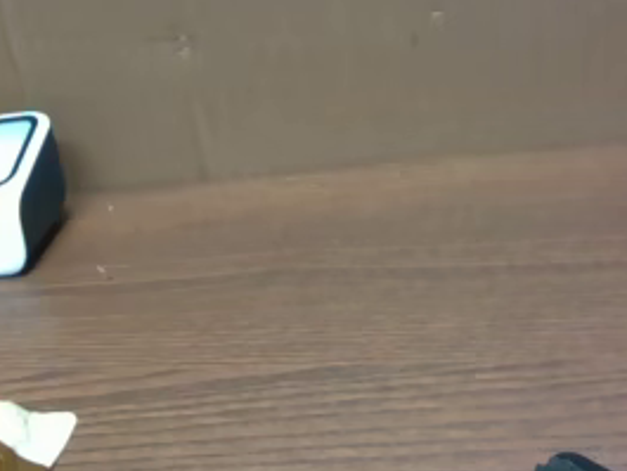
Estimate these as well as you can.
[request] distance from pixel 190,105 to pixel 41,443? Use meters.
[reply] The distance is about 0.331m.
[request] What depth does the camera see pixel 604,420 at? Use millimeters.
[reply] About 364mm.
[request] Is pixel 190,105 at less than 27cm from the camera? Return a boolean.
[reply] false
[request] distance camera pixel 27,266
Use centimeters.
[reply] It's 54.5cm away.
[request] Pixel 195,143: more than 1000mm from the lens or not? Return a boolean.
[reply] false
